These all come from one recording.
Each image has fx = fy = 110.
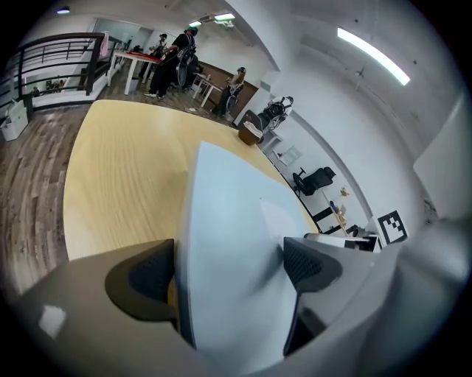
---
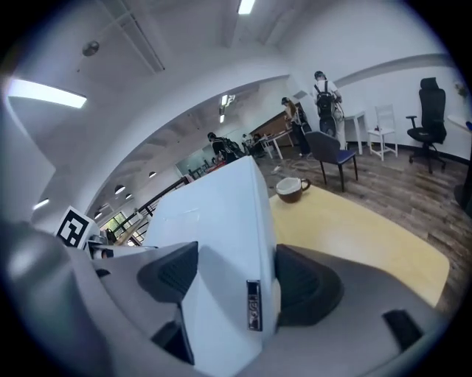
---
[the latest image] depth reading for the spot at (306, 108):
97.3 inches.
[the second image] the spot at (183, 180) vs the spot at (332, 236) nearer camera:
The spot at (332, 236).
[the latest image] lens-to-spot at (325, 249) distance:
8.1 inches.
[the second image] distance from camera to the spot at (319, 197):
14.0 inches.
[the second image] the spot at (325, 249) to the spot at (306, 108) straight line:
147.9 inches.
